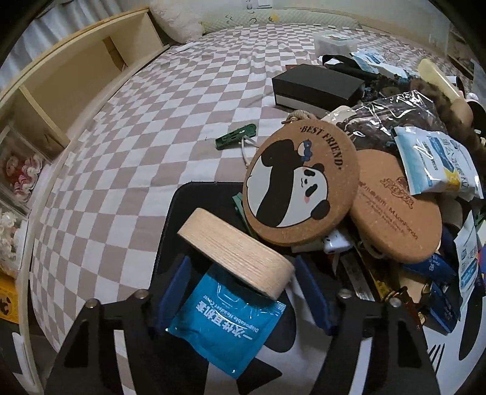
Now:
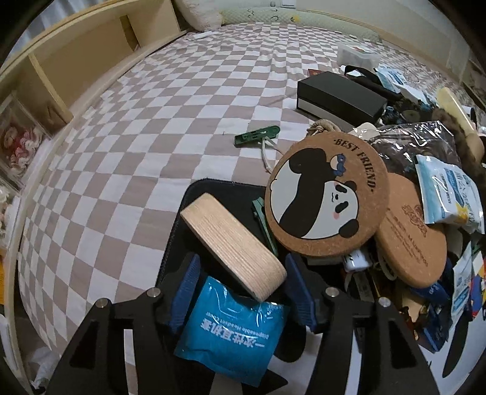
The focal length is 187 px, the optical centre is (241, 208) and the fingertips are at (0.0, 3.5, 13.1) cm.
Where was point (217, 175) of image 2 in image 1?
[201, 177]
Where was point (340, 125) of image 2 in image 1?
[316, 113]
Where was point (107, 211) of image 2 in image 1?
[107, 223]
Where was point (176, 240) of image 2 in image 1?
[167, 240]
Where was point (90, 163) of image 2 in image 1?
[89, 182]
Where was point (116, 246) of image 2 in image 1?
[115, 253]
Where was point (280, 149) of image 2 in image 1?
[259, 145]
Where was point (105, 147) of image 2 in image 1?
[102, 165]
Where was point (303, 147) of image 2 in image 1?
[273, 141]
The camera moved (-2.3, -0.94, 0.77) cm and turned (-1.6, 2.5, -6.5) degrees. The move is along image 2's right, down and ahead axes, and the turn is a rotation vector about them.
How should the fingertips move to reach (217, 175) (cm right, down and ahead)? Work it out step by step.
Same point in image 1: (201, 177)
Lens distortion: small
With the camera's turn undone = (201, 177) rotated by (1.6, -2.5, 6.5) degrees = (196, 166)
Shift in x = 196 - 217 = -21 px
Pixels from centre = 196 - 241 = -45 px
Depth = (focal length * move right - pixels from centre * move ahead) / shift = (187 * (-2.3) - (-45) * 0.77) / (-21) = (-430.1 - (-34.65)) / (-21) = -395.45 / (-21) = 18.8 cm
Right of the camera = (x - centre x) * depth / focal length = (217 - 241) * 18.8 / 187 = -2.4 cm
Down from the camera = (y - centre y) * depth / focal length = (175 - 208) * 18.8 / 187 = -3.3 cm
From the fingertips = (right, down, depth) - fingertips = (-2.4, -3.3, 18.8) - (0.0, 3.5, 13.1) = (-2.4, -6.8, 5.7) cm
Between the fingers? no
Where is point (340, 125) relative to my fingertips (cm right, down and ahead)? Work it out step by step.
Same point in image 1: (316, 113)
Lens distortion: too large to triangulate
Depth: about 20.5 cm
Right of the camera: about 13.2 cm
Down from the camera: about -11.0 cm
From the fingertips = (right, down, depth) - fingertips = (13.2, -11.0, 20.5) - (0.0, 3.5, 13.1) = (13.2, -14.5, 7.4) cm
Between the fingers? no
